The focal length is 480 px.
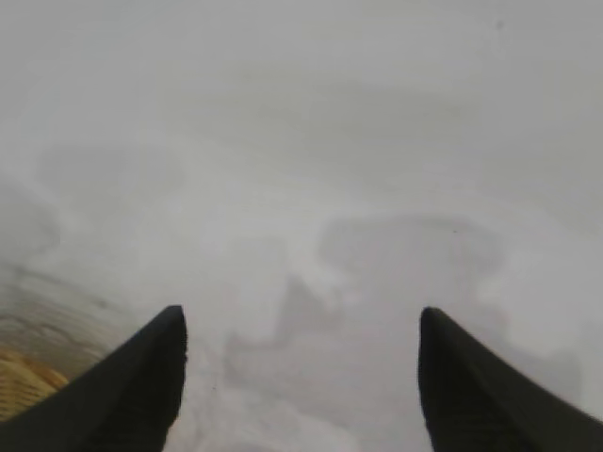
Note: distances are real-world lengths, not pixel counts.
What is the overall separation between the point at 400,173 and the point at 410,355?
3.46 inches

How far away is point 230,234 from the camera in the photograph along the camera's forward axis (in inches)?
10.06

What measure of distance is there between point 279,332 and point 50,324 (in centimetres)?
13.0

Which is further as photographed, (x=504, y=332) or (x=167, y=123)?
(x=167, y=123)

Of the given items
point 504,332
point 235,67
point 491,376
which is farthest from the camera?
point 235,67

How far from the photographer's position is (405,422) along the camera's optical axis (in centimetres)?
21.9

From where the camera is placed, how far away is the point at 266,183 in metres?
0.26

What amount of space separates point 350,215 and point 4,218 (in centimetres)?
20.5

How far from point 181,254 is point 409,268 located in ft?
0.39

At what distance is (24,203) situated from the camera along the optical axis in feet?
0.94

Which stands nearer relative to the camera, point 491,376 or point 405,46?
point 491,376

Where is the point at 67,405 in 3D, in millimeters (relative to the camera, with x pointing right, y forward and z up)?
(-38, 77, -30)

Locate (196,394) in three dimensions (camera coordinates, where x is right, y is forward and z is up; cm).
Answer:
(-5.4, 24.1, -8.8)

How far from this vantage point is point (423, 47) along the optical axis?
0.25 meters

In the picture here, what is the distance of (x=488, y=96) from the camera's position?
0.791 ft

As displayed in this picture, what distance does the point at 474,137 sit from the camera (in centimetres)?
23.9

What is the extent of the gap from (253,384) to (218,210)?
0.09m

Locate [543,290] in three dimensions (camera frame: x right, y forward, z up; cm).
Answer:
(10.7, 21.9, -3.4)

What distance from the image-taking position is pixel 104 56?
0.29m

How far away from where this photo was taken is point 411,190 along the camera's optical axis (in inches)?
9.45

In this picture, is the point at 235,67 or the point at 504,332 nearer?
the point at 504,332

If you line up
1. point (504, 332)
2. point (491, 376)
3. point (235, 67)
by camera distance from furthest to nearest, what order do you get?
1. point (235, 67)
2. point (504, 332)
3. point (491, 376)

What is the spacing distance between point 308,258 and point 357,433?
8.4cm
